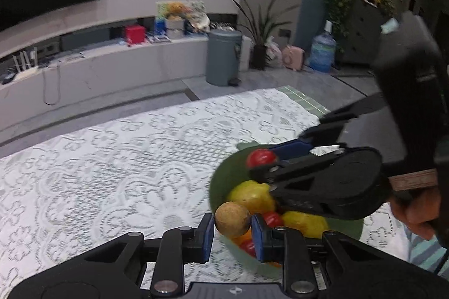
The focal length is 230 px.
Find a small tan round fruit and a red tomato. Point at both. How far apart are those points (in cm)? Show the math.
Small tan round fruit: at (233, 217), depth ≈ 14.8 cm
Red tomato: at (262, 156), depth ≈ 22.9 cm
Offset across the image ≈ 5.1 cm
Depth offset = 22.9 − 14.8 = 8.1 cm
Straight-line distance = √(offset across the image² + depth offset²) = √(5.1² + 8.1²) = 9.6 cm
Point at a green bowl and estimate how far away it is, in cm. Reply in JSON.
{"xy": [231, 172], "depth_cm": 31.5}
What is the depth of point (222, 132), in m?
0.494
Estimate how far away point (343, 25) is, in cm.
212.3
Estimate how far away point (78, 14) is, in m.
1.125
